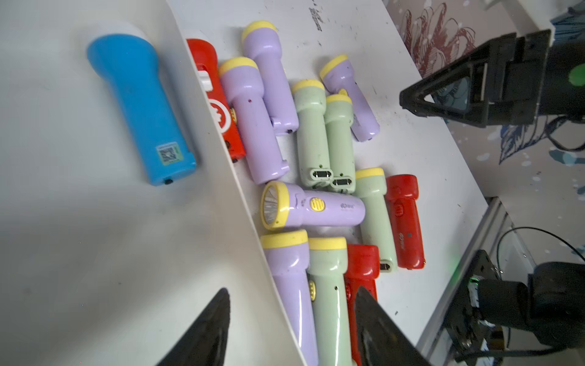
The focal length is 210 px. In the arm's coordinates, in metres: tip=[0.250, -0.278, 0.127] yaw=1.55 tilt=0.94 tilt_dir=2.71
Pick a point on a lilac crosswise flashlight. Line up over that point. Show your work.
Lilac crosswise flashlight: at (313, 206)
Spot straight below the gripper: (232, 279)
Offset right in the picture ≈ 0.065 m
Offset up in the picture ≈ 0.062 m
Picture right, in the arm's axes = (cos(yaw), sin(yaw)) = (cos(1.55), sin(1.55)) = (0.021, 1.000)
Picture up, in the arm's axes = (-sin(yaw), cos(yaw)) = (-1.000, 0.021)
Move = offset right · picture right + offset up · picture up = 0.065 · (0.021, 1.000) + 0.062 · (-1.000, 0.021) = (-0.061, 0.066) m
Goal = tip + move = (0.250, -0.278) + (-0.061, 0.066) = (0.189, -0.212) m
Length of the move = √((-0.061)² + 0.066²) = 0.090 m
Already lined up (within 0.02 m)? 0.090 ≥ 0.02, so no
